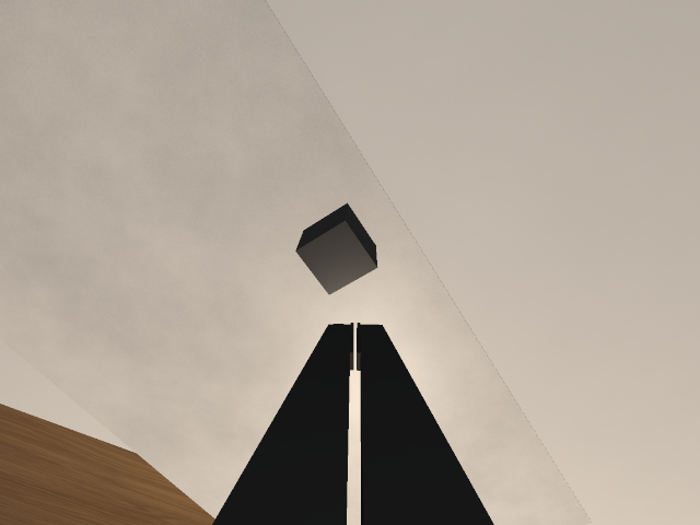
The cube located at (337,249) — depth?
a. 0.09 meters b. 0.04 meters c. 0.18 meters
c
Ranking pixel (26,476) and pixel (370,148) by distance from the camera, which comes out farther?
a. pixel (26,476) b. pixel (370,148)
a
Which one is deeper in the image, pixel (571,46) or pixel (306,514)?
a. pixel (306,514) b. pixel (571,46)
b
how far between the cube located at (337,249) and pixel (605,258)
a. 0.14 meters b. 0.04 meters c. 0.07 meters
a
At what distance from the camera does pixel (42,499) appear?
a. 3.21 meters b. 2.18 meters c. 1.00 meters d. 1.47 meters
d
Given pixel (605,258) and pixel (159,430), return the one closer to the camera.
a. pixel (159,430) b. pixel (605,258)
b
